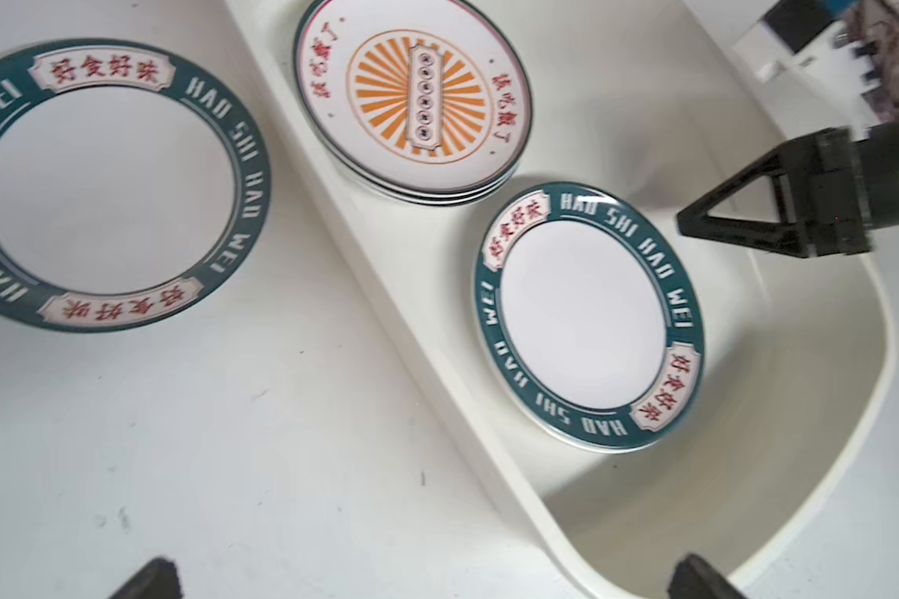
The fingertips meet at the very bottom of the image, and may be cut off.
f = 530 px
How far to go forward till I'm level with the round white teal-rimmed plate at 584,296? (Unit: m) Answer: 0.276 m
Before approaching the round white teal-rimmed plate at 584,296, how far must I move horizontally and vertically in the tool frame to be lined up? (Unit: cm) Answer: right 12.2 cm / down 9.4 cm
